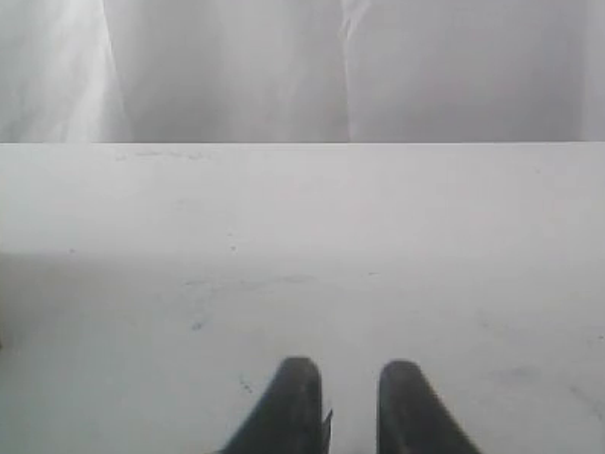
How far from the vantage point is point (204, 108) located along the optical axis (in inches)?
31.93

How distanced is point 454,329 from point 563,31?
376 mm

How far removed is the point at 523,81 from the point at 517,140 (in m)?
0.063

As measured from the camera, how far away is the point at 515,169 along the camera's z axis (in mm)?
675

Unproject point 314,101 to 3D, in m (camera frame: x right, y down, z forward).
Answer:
(0.013, -0.132, 0.785)

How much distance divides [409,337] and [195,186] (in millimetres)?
286

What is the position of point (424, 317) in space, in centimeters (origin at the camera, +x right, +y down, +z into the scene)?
(7.9, 5.9, 48.6)

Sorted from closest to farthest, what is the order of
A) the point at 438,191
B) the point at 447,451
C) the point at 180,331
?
the point at 447,451, the point at 180,331, the point at 438,191

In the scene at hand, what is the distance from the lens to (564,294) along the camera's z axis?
499 millimetres

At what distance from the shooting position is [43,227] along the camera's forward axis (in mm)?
623

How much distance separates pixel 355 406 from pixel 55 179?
1.356 ft

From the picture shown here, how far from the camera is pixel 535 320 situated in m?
0.475

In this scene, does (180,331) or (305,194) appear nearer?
(180,331)

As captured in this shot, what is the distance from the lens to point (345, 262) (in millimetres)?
550

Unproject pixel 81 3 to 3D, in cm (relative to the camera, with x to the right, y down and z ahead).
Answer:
(-22.6, -22.9, 78.4)

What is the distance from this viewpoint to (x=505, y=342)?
45.9 cm

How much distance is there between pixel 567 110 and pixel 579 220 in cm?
19.5

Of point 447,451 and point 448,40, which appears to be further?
point 448,40

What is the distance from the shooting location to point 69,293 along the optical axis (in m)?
0.535

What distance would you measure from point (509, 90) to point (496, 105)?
20 mm

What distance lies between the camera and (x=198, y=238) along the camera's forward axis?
0.594 metres

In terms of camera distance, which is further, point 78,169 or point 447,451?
point 78,169

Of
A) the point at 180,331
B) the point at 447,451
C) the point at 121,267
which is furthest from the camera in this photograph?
the point at 121,267
